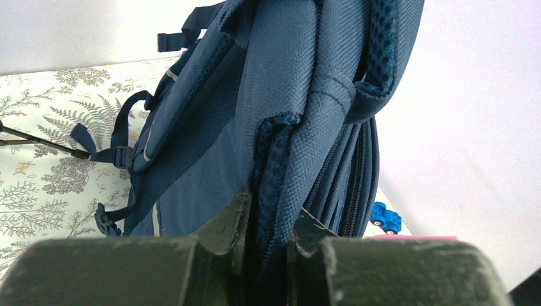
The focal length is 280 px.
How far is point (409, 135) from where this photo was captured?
2.379ft

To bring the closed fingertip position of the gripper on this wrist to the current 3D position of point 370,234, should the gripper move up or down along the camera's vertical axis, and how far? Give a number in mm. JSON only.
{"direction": "down", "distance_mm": 178}

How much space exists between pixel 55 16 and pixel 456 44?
74.3 centimetres

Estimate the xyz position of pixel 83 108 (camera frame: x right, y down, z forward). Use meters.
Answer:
(-0.312, -0.079, 0.450)

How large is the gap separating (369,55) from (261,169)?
0.061m

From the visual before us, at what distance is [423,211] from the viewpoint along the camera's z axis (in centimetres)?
76.9

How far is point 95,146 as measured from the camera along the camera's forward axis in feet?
1.397

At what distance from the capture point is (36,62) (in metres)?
0.425

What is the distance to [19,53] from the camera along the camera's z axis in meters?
0.397

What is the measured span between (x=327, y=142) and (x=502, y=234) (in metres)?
0.805

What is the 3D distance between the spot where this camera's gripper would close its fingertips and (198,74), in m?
0.093

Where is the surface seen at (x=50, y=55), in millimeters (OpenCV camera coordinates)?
(-350, -158, 428)

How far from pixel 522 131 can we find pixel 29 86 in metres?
0.920

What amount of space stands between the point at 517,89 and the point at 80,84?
0.837 m

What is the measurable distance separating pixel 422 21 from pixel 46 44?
728mm

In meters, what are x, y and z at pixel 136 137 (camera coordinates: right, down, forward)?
(-0.237, -0.033, 0.476)

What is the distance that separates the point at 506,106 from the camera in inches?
22.73

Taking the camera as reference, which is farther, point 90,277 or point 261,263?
point 261,263

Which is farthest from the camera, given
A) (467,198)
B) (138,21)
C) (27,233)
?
(467,198)

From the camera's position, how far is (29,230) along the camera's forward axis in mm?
347

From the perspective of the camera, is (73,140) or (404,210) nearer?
(73,140)

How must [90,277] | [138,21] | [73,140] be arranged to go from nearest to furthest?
1. [90,277]
2. [73,140]
3. [138,21]

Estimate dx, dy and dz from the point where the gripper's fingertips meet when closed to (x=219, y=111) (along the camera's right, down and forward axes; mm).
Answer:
(-33, -49, 36)

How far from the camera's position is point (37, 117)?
0.408 m

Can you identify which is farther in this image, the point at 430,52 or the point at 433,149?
the point at 433,149

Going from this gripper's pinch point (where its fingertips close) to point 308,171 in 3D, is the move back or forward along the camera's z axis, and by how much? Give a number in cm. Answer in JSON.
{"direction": "back", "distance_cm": 5.4}

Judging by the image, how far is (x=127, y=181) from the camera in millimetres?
436
